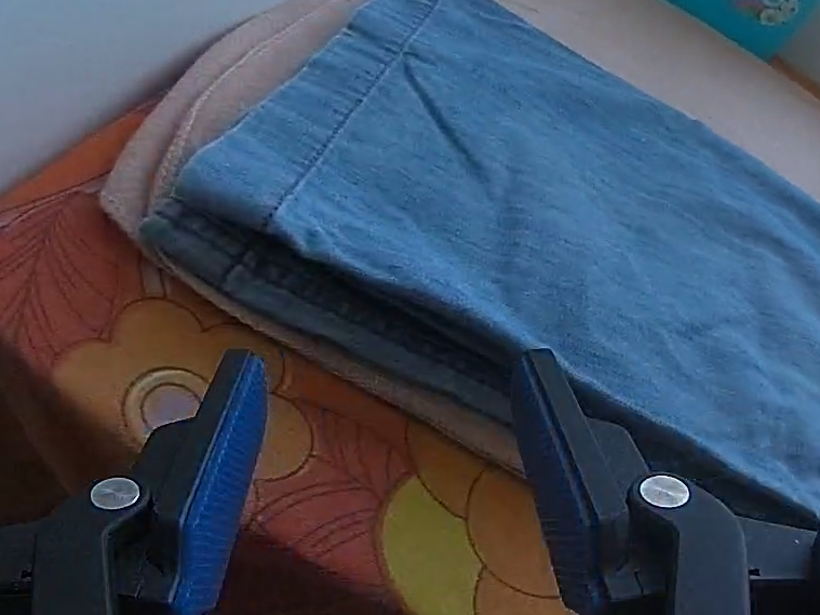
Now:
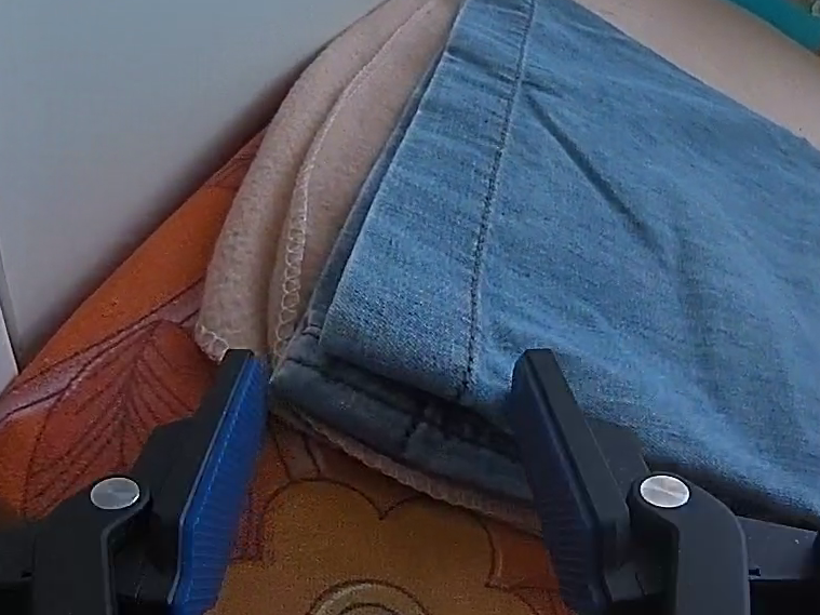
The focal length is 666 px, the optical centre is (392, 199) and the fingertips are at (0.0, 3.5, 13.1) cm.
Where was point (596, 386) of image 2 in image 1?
[381, 270]
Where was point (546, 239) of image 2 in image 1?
[378, 161]
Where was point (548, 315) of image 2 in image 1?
[361, 210]
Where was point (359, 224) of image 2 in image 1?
[223, 138]
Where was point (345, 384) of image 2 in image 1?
[189, 231]
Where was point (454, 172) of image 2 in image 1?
[314, 109]
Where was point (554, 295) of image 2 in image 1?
[373, 199]
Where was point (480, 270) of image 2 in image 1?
[310, 170]
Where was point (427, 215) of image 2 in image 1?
[278, 133]
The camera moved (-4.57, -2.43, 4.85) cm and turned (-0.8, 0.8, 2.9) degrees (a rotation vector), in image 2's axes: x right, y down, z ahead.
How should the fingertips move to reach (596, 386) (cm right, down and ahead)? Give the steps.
Same point in image 1: (381, 270)
Lens distortion: significant, but it mostly cancels in the depth
Without the rotation = (381, 270) rotated by (0.8, -0.8, -2.9) degrees = (375, 261)
Shift in x = 375 - 596 = -221 px
Pixels from centre = 375 - 392 = -17 px
Depth = (focal length * move right - pixels from centre * move ahead) / shift = (666 * (-4.57) - (-17) * 4.85) / (-221) = (-3043.62 - (-82.45)) / (-221) = -2961.17 / (-221) = 13.4 cm
Right of the camera ~ 4.4 cm
Down from the camera ~ 4.0 cm
From the fingertips = (right, down, depth) - fingertips = (4.4, 4.0, 13.4) - (0.0, 3.5, 13.1) = (4.4, 0.5, 0.3) cm
Between the fingers? maybe
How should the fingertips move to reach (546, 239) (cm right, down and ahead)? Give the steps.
Same point in image 1: (378, 161)
Lens distortion: small
Without the rotation = (378, 161) rotated by (0.8, -0.8, -2.9) degrees = (367, 153)
Shift in x = 367 - 546 = -179 px
Pixels from centre = 367 - 392 = -25 px
Depth = (focal length * move right - pixels from centre * move ahead) / shift = (666 * (-4.57) - (-25) * 4.85) / (-179) = (-3043.62 - (-121.25)) / (-179) = -2922.37 / (-179) = 16.3 cm
Right of the camera = (x - centre x) * depth / focal length = (546 - 392) * 16.3 / 666 = 3.8 cm
Down from the camera = (y - centre y) * depth / focal length = (239 - 199) * 16.3 / 666 = 1.0 cm
From the fingertips = (right, down, depth) - fingertips = (3.8, 1.0, 16.3) - (0.0, 3.5, 13.1) = (3.8, -2.5, 3.2) cm
Between the fingers? no
